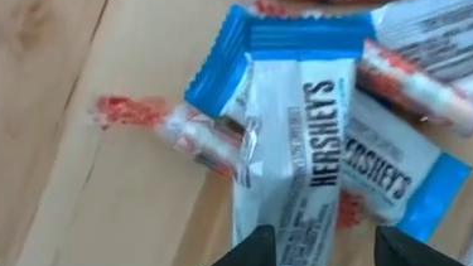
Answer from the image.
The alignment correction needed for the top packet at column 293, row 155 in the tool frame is 0.4 in to the left and 0.9 in up.
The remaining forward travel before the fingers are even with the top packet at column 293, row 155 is 0.3 in.
